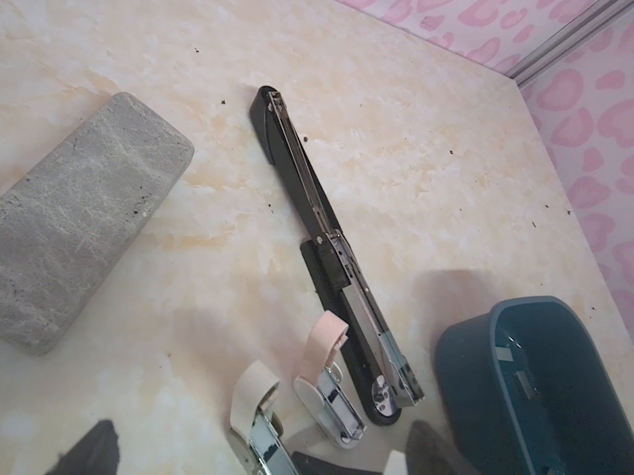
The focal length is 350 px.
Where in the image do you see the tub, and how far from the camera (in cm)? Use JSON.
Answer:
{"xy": [472, 378], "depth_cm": 31.4}

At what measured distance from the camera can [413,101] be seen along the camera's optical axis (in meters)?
0.516

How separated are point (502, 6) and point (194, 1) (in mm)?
527

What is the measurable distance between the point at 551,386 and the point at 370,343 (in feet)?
0.799

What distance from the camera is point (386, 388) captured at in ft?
0.960

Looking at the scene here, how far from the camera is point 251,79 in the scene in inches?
13.96

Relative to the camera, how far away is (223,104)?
32.2 cm

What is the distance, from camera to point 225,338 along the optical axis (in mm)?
245

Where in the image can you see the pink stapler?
(325, 371)

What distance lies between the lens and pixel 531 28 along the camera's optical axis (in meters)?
0.699

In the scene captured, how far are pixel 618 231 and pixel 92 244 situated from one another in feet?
2.600

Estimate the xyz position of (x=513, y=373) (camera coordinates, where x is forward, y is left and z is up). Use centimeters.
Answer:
(41.4, -20.2, -13.5)

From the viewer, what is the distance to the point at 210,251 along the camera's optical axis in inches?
10.32

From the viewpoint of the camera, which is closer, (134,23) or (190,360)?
(190,360)

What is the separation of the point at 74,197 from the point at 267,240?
150 mm

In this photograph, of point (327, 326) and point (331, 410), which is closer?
point (327, 326)

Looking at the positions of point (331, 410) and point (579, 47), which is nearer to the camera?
point (331, 410)

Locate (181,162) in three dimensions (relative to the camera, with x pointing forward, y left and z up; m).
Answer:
(0.235, 0.096, 0.049)

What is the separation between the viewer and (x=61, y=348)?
0.185 m

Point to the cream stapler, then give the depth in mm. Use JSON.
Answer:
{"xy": [259, 416], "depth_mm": 213}
